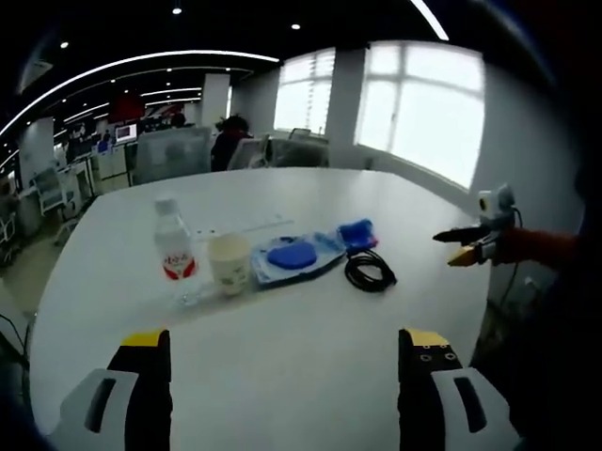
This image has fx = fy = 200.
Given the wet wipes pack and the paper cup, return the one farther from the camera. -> The wet wipes pack.
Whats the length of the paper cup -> 104 mm.
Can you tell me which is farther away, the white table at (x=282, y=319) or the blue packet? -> The blue packet.
